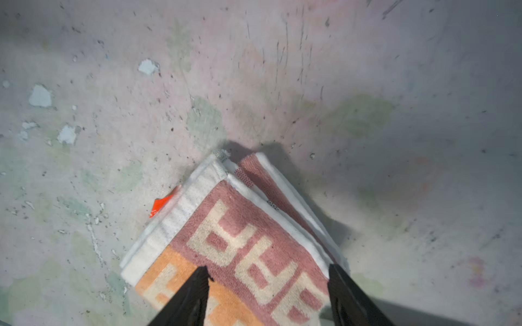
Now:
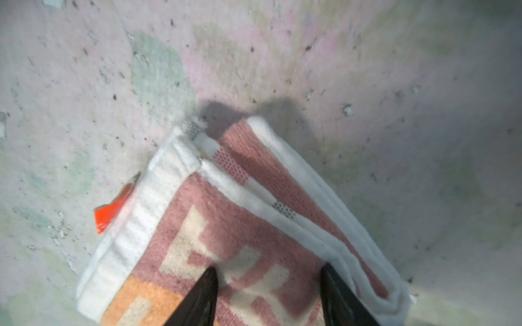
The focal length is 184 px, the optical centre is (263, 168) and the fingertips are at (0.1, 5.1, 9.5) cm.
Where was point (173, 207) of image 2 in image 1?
[206, 200]
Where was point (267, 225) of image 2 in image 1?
[261, 212]
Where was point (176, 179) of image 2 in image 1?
[212, 183]
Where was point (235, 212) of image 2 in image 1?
[244, 202]
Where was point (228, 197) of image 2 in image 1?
[241, 193]
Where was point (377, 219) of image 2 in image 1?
[327, 219]
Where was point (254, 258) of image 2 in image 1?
[252, 231]
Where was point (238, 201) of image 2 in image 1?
[247, 196]
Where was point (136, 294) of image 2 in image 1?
[169, 260]
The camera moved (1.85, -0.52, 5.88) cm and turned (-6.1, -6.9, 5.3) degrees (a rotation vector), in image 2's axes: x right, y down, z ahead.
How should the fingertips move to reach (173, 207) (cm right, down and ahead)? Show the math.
Match in image 1: (206, 200)
Lens distortion: small
Corrected for the turn = (206, 200) rotated by (6.1, 6.9, -5.3) degrees = (232, 183)
Shift in x = 232 − 173 = 59 px
Pixels from centre = 232 − 263 = -31 px
Depth = (focal length × move right − pixels from centre × move ahead) / shift = (184 × 1.85 − (-31) × 5.88) / 59 = (340.4 − (-182.28)) / 59 = 522.68 / 59 = 8.9 cm
Right of the camera ≈ -4.3 cm
Down from the camera ≈ 1.7 cm
Offset = (right, down, depth) − fingertips = (-4.3, 1.7, 8.9) − (0.1, 5.1, 9.5) = (-4.4, -3.4, -0.6) cm
If I closed now, would that point be between the fingertips? no
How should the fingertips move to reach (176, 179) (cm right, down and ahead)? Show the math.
Match in image 1: (212, 183)
Lens distortion: small
Corrected for the turn = (212, 183) rotated by (6.1, 6.9, -5.3) degrees = (236, 167)
Shift in x = 236 − 176 = 60 px
Pixels from centre = 236 − 263 = -27 px
Depth = (focal length × move right − pixels from centre × move ahead) / shift = (184 × 1.85 − (-27) × 5.88) / 60 = (340.4 − (-158.76)) / 60 = 499.16 / 60 = 8.3 cm
Right of the camera = (x − centre x) × depth / focal length = (176 − 263) × 8.3 / 184 = -3.9 cm
Down from the camera = (y − centre y) × depth / focal length = (179 − 168) × 8.3 / 184 = 0.5 cm
Offset = (right, down, depth) − fingertips = (-3.9, 0.5, 8.3) − (0.1, 5.1, 9.5) = (-4.0, -4.6, -1.2) cm
If I closed now, would that point be between the fingertips? no
